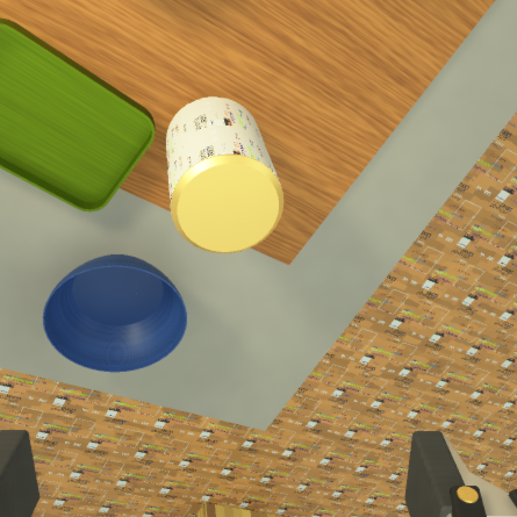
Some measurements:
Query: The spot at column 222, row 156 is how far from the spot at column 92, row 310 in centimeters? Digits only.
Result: 25.5
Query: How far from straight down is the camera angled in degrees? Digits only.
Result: 37
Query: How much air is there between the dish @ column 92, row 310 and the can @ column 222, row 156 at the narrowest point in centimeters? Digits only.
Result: 7.4
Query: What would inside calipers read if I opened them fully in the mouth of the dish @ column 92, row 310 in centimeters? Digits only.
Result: 11.9
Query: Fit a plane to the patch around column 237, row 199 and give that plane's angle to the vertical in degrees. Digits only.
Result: 90
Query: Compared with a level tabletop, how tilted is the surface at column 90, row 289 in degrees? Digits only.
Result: 0
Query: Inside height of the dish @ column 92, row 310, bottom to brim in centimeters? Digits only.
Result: 4.2
